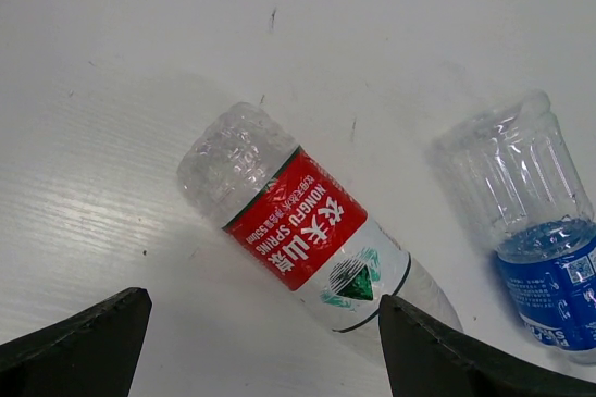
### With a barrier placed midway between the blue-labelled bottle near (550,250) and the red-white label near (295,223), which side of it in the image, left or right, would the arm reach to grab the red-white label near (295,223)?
Left

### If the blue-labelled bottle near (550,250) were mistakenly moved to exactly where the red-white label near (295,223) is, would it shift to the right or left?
Left

